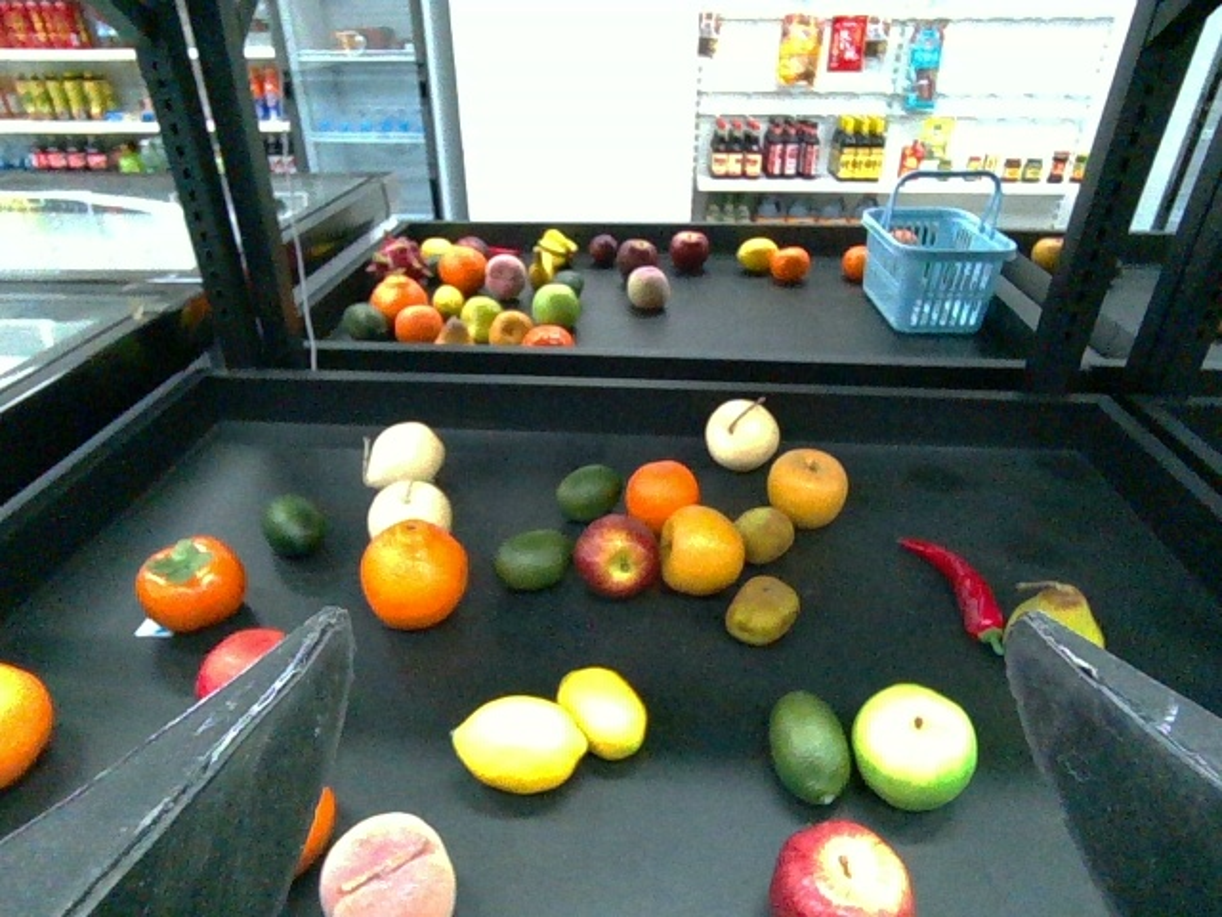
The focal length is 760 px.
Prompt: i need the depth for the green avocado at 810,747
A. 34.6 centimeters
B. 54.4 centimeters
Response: B

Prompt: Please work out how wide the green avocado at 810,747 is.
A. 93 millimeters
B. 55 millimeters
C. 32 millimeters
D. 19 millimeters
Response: B

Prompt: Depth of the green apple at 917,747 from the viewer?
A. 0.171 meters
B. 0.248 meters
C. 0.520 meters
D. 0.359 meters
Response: C

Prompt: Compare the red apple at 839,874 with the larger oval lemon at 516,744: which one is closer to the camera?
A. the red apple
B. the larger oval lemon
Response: A

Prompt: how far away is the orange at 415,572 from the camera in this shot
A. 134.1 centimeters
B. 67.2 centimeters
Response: B

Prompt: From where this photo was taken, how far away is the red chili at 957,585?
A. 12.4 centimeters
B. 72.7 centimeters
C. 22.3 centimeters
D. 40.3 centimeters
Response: B

